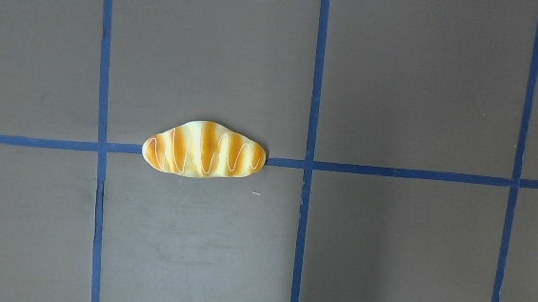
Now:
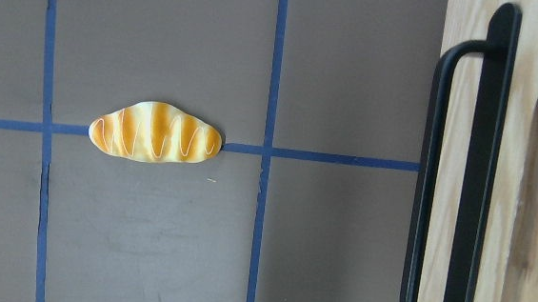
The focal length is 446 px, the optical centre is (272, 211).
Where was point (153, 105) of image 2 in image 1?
[202, 124]
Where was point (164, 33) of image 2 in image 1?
[210, 56]
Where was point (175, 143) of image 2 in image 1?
[223, 159]
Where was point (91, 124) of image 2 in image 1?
[144, 143]
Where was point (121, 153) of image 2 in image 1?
[172, 170]
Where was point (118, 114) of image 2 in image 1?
[169, 133]
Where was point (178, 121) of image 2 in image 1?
[225, 138]
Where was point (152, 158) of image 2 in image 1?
[201, 174]
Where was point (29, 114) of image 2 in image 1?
[85, 135]
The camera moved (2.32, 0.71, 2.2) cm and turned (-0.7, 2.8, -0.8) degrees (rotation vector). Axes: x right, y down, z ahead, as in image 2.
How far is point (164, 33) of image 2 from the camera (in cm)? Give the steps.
Same point in image 1: (210, 56)
Lens distortion: small
With the camera's turn undone = (210, 56) rotated by (0.7, -2.8, 0.8) degrees = (190, 48)
Shift in x = 190 - 164 = 26 px
Pixels from centre = 190 - 272 = -82 px
Depth = (focal length * move right - pixels from centre * move ahead) / shift = (446 * 2.32 - (-82) * 2.2) / 26 = (1034.72 - (-180.4)) / 26 = 1215.12 / 26 = 46.7 cm
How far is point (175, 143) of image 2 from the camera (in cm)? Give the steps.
Same point in image 1: (223, 159)
Lens distortion: small
With the camera's turn undone = (223, 159) rotated by (0.7, -2.8, 0.8) degrees = (201, 152)
Shift in x = 201 - 175 = 26 px
Pixels from centre = 201 - 272 = -71 px
Depth = (focal length * move right - pixels from centre * move ahead) / shift = (446 * 2.32 - (-71) * 2.2) / 26 = (1034.72 - (-156.2)) / 26 = 1190.92 / 26 = 45.8 cm
